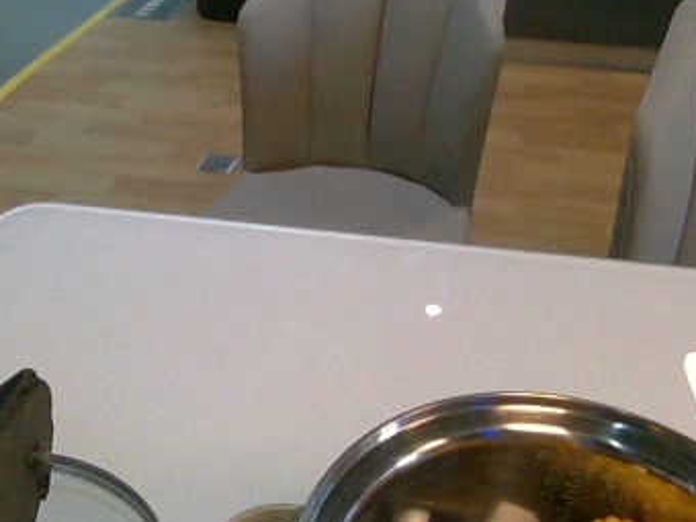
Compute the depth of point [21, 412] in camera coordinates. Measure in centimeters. 9.0 centimeters.
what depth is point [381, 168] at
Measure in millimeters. 1522 millimeters.
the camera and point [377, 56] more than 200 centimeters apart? No.
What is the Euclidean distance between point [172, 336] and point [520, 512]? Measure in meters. 0.351 meters.
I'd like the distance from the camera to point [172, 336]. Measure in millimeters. 677 millimeters.
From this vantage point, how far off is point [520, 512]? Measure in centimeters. 42.3 centimeters.
